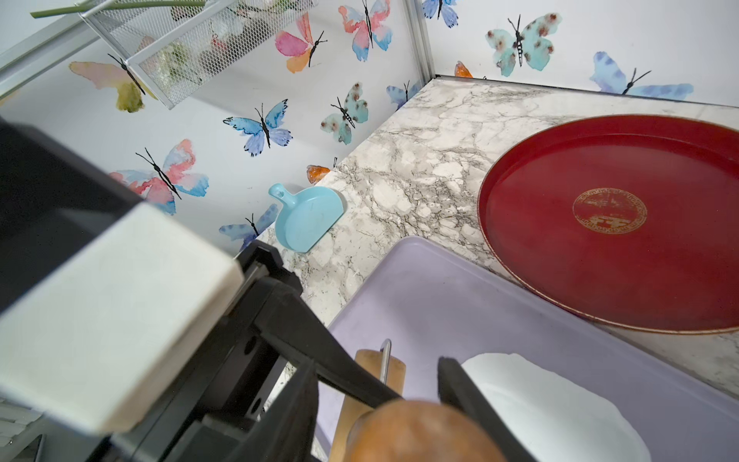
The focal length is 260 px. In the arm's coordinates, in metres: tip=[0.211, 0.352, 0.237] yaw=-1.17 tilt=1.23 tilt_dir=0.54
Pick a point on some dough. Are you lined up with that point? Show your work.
Dough: pixel (539, 403)
Where the gripper would land, going straight down: (384, 385)
Offset right in the image ≈ 0.082 m
Offset up in the image ≈ 0.027 m (measured parallel to the ground, though from here the point appears below the landing spot)
Image right, in the arm's axes = (cos(yaw), sin(yaw)) = (cos(-1.17), sin(-1.17)) = (0.390, -0.921)
Image up, in the arm's axes = (-sin(yaw), cos(yaw)) = (0.921, 0.390)
Move = offset right × image right + offset up × image up = 0.082 × (0.390, -0.921) + 0.027 × (0.921, 0.390) = (0.057, -0.065) m
New position = tip + move = (0.211, 0.352) + (0.057, -0.065) = (0.268, 0.287) m
Distance to move = √(0.057² + (-0.065)²) = 0.086 m
Lined up (within 0.02 m)? 0.086 ≥ 0.02, so no
